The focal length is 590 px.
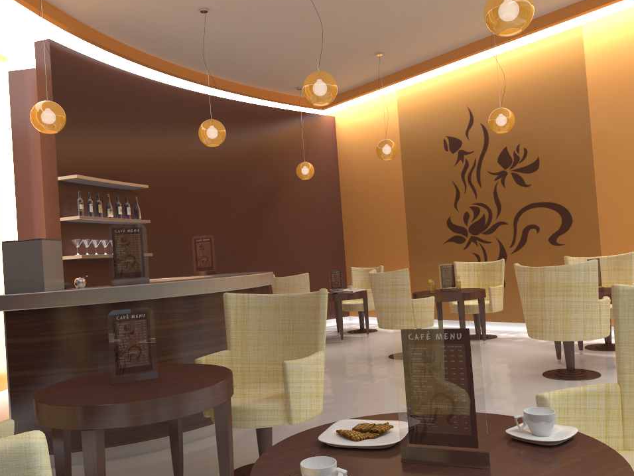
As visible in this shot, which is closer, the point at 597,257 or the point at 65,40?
the point at 597,257

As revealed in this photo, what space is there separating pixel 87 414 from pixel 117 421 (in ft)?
0.39

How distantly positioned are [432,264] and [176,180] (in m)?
4.14

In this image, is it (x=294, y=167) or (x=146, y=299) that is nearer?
(x=146, y=299)

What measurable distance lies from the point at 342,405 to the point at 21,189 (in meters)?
5.03

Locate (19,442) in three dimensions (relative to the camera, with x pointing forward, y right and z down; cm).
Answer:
(60, -31, 21)

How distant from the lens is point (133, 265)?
401 centimetres

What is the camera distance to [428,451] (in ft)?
4.60

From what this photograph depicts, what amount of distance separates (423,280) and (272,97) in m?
3.88

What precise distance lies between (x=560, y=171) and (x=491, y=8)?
182 inches

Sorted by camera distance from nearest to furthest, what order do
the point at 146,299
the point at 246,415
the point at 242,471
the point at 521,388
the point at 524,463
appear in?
the point at 524,463, the point at 246,415, the point at 242,471, the point at 146,299, the point at 521,388

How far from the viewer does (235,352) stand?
353cm

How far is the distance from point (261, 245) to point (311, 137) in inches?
89.8

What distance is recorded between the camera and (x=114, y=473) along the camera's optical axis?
3.46 m

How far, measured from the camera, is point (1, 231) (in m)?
6.54

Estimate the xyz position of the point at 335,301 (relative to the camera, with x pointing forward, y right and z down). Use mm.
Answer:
(8990, 279, 975)

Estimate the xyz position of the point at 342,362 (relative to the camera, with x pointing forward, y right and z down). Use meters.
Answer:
(6.66, 0.29, 1.41)

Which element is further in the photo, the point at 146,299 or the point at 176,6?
the point at 176,6

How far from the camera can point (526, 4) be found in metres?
3.56

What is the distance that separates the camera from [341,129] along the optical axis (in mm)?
10819

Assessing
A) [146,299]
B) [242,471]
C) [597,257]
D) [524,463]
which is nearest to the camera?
[524,463]

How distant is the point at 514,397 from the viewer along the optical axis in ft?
15.0

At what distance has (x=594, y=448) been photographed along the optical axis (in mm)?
1417
